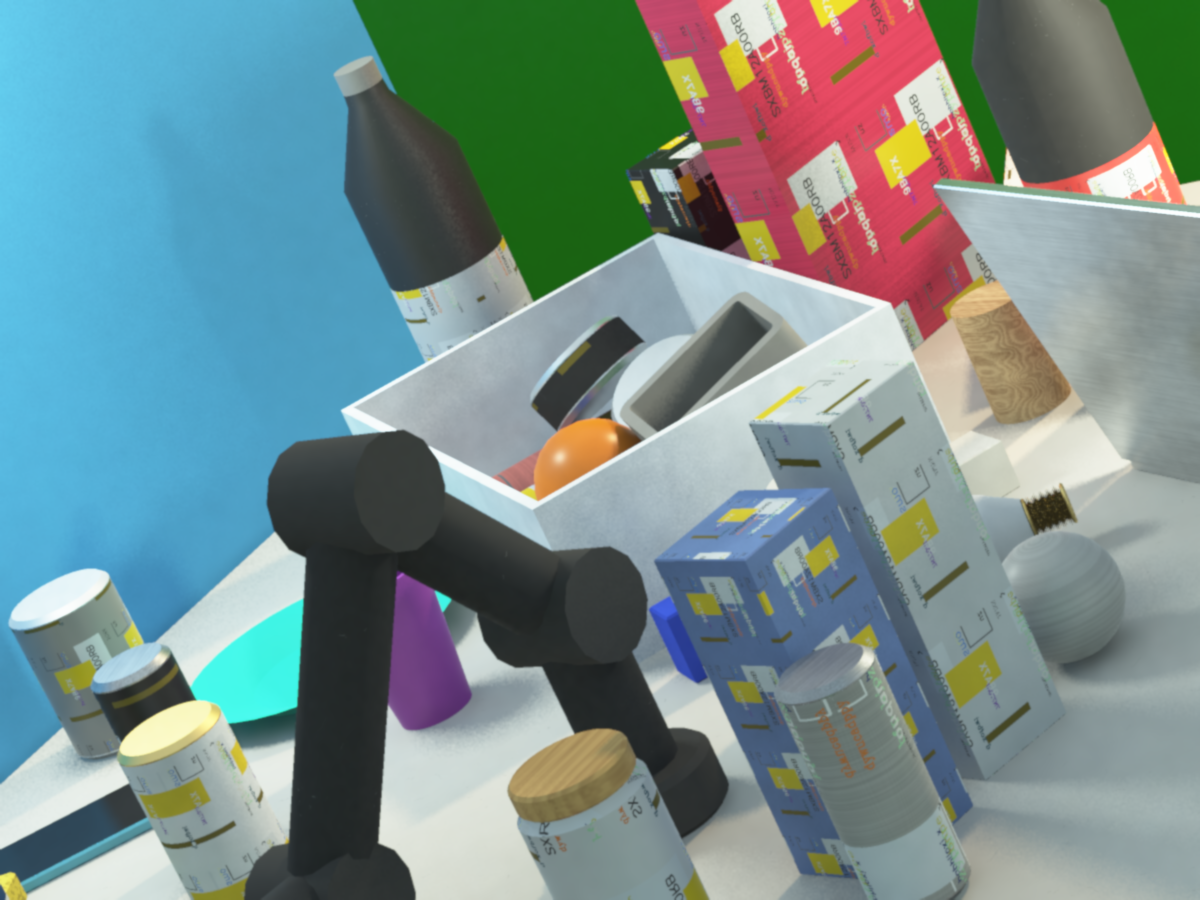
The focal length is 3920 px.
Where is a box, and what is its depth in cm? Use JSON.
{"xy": [919, 550], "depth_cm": 200.7}
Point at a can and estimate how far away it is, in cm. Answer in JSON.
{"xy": [586, 373], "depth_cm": 260.8}
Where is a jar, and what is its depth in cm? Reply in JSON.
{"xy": [600, 823], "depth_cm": 190.8}
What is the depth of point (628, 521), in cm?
236.5
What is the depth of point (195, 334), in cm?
288.3
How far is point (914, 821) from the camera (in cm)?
191.4
